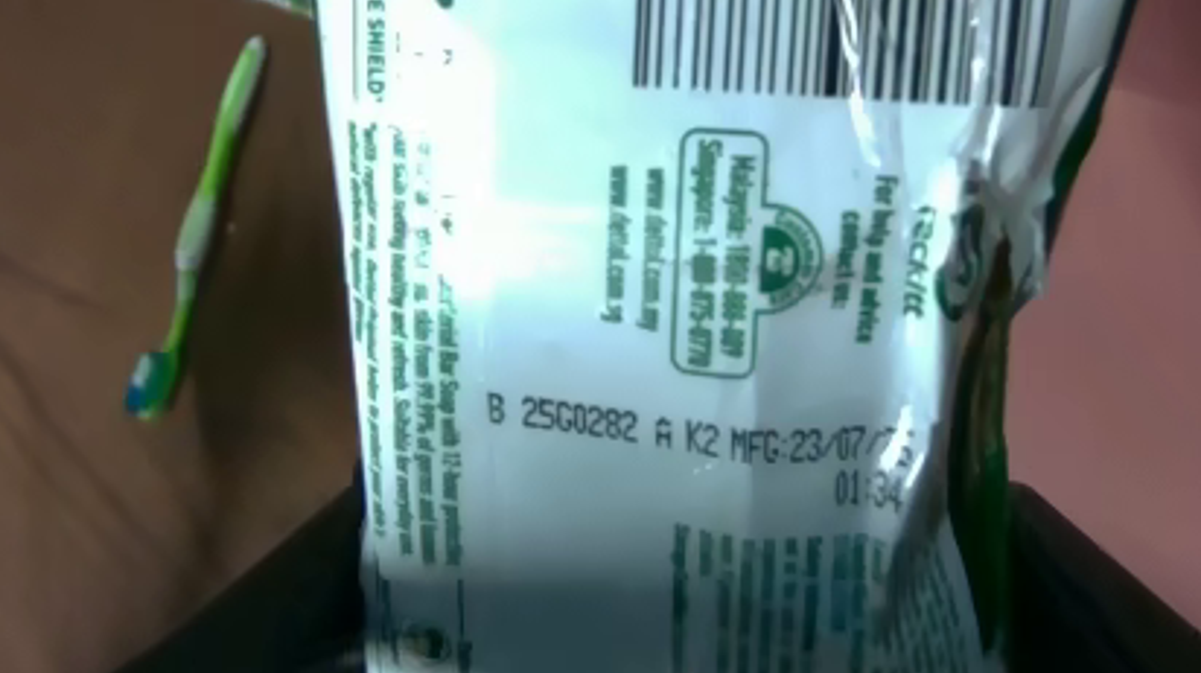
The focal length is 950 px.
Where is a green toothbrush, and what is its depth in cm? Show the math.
Pixel: (158, 368)
Edges: (142, 418), (264, 44)
Apparent span = sqrt((264 - 142)^2 + (418 - 44)^2) = 393 px
Physical span ≈ 17.9 cm
Depth = focal length * physical span / apparent span = 950 * 17.9 / 393 = 43.3 cm
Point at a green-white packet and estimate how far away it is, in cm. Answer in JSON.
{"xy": [721, 13], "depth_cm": 6.3}
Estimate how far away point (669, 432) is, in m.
0.069
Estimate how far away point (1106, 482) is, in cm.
24.4
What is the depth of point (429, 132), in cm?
6.7
